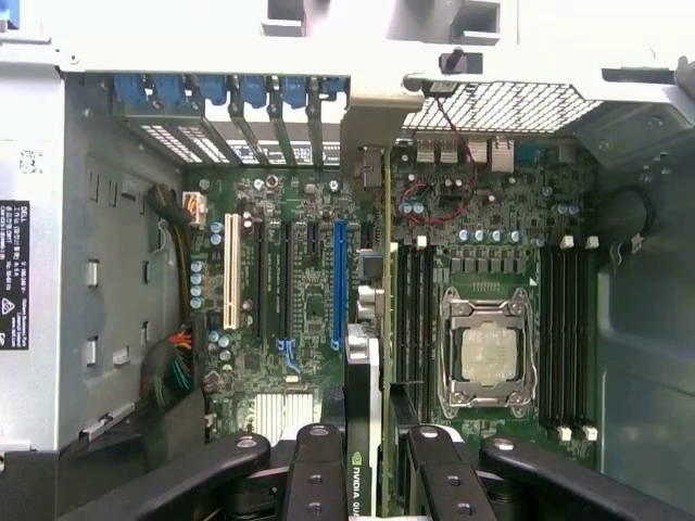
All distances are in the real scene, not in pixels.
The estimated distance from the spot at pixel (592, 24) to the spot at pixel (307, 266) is 32 centimeters.
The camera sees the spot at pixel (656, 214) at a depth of 28 centimeters.
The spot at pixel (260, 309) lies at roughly 33 centimeters from the camera.
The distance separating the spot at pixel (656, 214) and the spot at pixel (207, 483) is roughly 31 centimeters.
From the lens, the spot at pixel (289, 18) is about 33 centimeters away.
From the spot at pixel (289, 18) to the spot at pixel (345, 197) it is 14 centimeters.
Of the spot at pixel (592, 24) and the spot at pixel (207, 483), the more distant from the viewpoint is the spot at pixel (592, 24).
